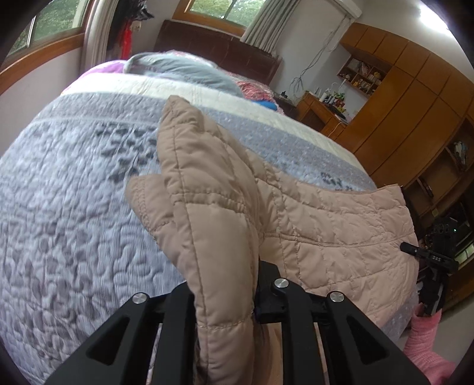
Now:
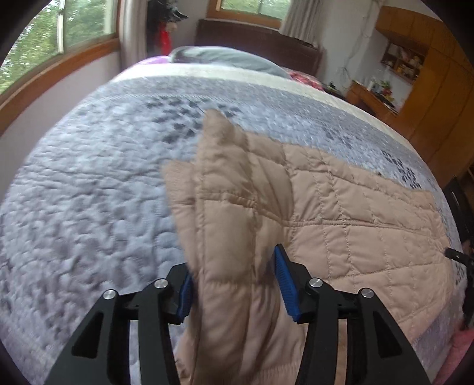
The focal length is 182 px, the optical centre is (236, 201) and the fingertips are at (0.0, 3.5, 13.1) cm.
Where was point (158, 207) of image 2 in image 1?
[111, 250]
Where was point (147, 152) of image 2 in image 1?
[97, 192]
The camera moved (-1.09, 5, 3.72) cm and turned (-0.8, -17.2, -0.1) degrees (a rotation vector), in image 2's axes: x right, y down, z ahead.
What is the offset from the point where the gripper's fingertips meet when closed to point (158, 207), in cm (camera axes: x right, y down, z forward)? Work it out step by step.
In image 1: (111, 250)
Lens distortion: too large to triangulate
Depth ~ 17.7 cm
Right of the camera ~ -8.1 cm
Down from the camera ~ 0.6 cm
From the fingertips = (right, down, depth) - fingertips = (-8.1, 0.6, 17.7) - (0.0, 3.5, 13.1) = (-8.1, -2.9, 4.6) cm
If I closed now, would that point be between the fingertips? no
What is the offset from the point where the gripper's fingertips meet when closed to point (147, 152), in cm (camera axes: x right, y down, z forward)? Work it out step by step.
In image 1: (97, 192)
Lens distortion: too large to triangulate
Depth ~ 21.8 cm
Right of the camera ~ -12.1 cm
Down from the camera ~ -6.7 cm
From the fingertips = (right, down, depth) - fingertips = (-12.1, -6.7, 21.8) - (0.0, 3.5, 13.1) = (-12.1, -10.2, 8.7) cm
If I closed now, would that point be between the fingertips? no
